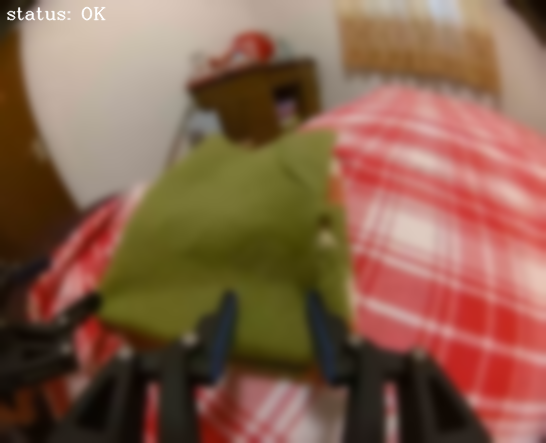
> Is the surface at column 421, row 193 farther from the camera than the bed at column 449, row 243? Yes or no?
yes
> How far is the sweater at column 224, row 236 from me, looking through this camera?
14.2 cm
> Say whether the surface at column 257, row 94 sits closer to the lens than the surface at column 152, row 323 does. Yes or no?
no
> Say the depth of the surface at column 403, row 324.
11.9 cm
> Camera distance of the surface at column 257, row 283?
13.1 cm
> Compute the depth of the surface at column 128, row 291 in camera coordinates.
14.3 cm
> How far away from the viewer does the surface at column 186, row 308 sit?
12.9 cm
